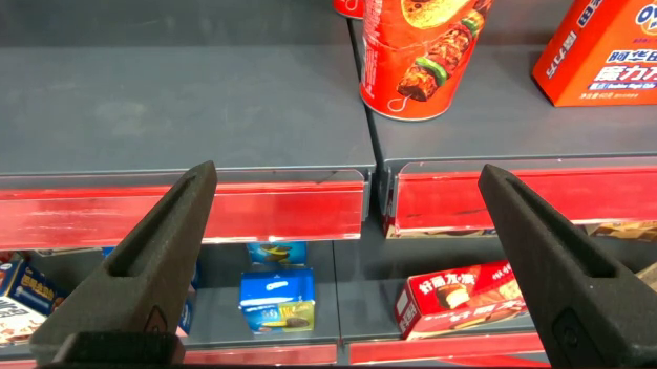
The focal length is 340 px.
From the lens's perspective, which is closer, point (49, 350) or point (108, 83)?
point (49, 350)

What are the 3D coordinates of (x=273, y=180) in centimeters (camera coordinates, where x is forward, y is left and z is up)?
(20.1, 3.2, 0.2)

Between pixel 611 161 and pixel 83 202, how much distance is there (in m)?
0.316

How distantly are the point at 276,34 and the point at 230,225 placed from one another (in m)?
0.176

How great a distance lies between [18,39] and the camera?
0.281 metres

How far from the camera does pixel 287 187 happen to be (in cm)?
19.9

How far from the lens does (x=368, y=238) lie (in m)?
0.601

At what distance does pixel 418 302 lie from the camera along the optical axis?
0.441 meters

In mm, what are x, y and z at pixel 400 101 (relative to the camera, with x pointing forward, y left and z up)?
(219, -46, 53)

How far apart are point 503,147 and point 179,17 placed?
0.955 feet

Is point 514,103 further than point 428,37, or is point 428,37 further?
point 514,103

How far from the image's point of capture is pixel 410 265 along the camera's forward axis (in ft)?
1.873

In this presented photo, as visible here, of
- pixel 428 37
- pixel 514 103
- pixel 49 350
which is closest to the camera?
pixel 49 350

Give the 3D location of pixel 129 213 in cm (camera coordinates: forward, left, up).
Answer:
(20.0, 11.7, -1.7)

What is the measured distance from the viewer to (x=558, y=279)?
0.270 ft

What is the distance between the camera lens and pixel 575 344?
0.253ft

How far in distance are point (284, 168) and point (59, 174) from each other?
13.3cm

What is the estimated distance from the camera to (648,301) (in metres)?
0.072

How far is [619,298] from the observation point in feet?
0.237

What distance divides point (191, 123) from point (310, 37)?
0.426ft

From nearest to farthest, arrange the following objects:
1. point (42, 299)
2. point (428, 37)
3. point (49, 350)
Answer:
point (49, 350)
point (428, 37)
point (42, 299)

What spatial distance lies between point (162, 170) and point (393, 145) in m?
0.141

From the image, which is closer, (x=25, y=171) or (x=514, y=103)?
(x=25, y=171)
